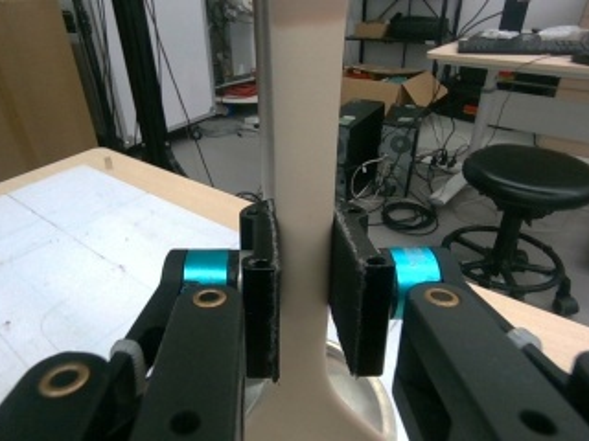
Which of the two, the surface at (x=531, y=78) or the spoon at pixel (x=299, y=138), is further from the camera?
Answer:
surface at (x=531, y=78)
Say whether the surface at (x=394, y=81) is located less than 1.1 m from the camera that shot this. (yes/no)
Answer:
no
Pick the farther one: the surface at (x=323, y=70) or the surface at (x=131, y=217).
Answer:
surface at (x=131, y=217)
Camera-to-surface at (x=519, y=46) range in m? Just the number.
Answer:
1.378
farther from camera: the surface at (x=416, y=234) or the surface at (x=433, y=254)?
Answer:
surface at (x=416, y=234)
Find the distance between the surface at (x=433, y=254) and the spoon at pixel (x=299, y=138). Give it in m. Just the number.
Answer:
0.038
